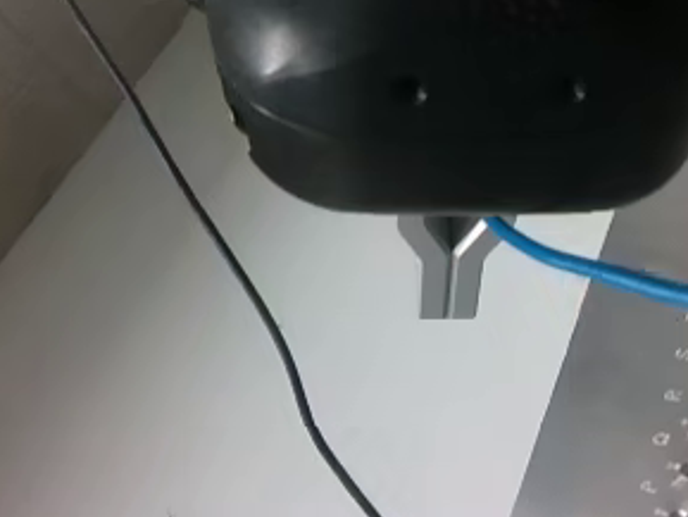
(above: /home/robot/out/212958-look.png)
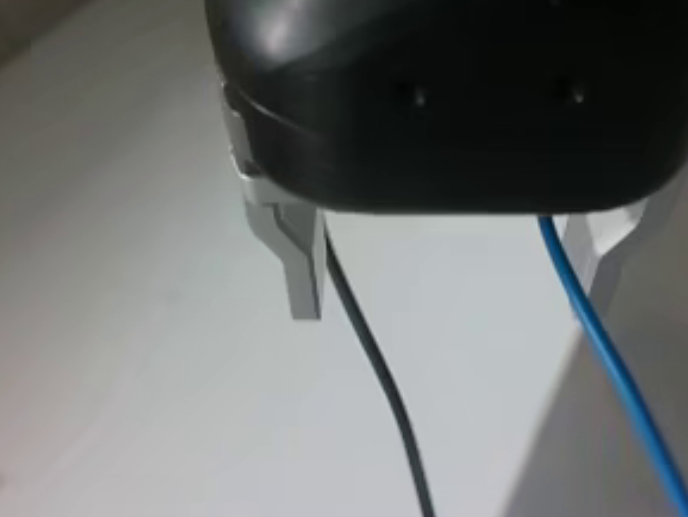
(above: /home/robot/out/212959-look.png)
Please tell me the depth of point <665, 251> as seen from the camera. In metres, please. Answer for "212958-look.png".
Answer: It's about 0.33 m away.
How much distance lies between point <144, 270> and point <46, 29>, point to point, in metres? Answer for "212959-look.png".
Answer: About 1.30 m apart.
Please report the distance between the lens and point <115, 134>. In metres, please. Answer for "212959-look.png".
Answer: Its depth is about 1.82 m.
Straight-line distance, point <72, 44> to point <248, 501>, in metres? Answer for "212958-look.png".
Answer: roughly 1.72 m
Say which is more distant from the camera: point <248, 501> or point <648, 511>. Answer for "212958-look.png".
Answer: Point <248, 501> is the farther one.
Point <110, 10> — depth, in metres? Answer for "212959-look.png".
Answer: Roughly 2.41 m from the viewpoint.
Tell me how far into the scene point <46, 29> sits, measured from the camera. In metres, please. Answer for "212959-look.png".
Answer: Estimated at 2.36 m.
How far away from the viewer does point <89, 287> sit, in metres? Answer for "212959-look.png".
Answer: The camera is 1.43 m from point <89, 287>.
